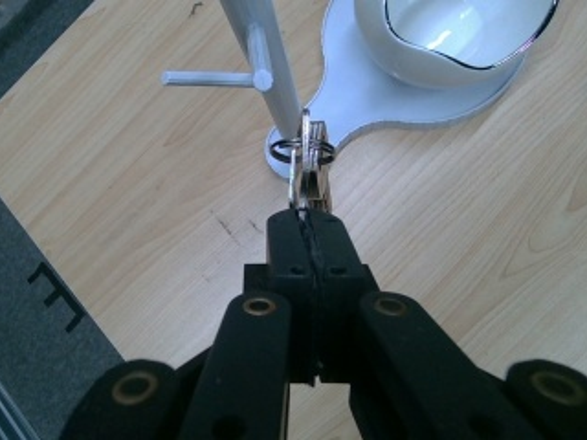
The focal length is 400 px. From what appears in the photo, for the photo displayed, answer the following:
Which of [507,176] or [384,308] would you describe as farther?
[507,176]

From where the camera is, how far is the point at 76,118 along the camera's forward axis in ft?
1.272

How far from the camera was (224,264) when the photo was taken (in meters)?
0.346

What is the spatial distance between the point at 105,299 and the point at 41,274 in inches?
33.99

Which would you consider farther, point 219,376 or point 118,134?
point 118,134

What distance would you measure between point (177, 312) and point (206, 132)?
16.7 cm

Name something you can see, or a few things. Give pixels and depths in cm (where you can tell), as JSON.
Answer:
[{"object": "side peg", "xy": [208, 79], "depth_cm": 20.2}, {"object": "keys", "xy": [309, 165]}]

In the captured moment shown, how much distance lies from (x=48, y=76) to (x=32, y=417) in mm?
991

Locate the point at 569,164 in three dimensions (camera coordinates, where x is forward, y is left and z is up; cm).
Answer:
(32.8, -21.5, 4.4)

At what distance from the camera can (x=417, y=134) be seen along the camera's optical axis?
0.345 m

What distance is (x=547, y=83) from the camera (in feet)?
1.115

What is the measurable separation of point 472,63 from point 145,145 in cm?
29.1

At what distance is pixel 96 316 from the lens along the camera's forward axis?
353 mm

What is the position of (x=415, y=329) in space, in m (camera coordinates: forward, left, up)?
(0.068, -0.020, -0.018)

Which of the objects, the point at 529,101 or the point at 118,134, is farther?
the point at 118,134

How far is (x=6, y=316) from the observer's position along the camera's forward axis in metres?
1.034

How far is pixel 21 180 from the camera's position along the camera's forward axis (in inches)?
15.14

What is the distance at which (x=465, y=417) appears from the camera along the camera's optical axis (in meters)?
0.050
